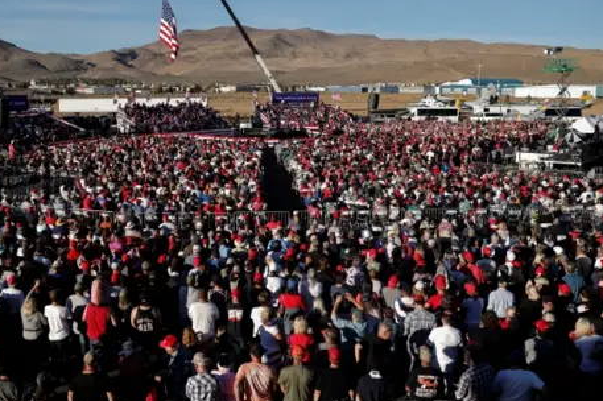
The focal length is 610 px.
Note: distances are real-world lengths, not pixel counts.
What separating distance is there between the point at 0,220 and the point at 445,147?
2215 cm

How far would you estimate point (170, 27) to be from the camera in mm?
37823

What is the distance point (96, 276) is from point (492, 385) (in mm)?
5574

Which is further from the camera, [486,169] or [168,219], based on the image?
[486,169]

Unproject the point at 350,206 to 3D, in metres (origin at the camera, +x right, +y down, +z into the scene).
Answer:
(1.35, 0.16, 17.02)

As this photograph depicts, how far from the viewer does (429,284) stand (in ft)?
28.4

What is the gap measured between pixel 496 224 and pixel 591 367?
21.2ft

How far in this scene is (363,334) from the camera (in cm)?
733

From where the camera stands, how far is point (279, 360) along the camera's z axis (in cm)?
711

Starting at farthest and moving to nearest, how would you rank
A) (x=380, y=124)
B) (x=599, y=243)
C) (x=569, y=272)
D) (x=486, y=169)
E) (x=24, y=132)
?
(x=380, y=124) → (x=24, y=132) → (x=486, y=169) → (x=599, y=243) → (x=569, y=272)

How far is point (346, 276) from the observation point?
952cm

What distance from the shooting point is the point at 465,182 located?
19245 mm

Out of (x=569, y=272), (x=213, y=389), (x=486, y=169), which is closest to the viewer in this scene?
(x=213, y=389)

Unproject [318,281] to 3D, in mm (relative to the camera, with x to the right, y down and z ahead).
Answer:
(242, 1166, 8768)

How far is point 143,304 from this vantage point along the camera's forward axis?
7748 mm

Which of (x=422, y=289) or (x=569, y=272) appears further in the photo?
(x=569, y=272)

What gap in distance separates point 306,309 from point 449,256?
11.0ft

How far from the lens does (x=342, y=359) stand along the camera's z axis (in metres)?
6.09

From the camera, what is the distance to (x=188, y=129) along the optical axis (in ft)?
166

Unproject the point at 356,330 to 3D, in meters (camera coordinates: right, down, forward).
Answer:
(0.66, 1.56, 7.38)

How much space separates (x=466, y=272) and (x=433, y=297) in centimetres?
160

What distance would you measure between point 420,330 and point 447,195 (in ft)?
34.7

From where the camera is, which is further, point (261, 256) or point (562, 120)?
point (562, 120)
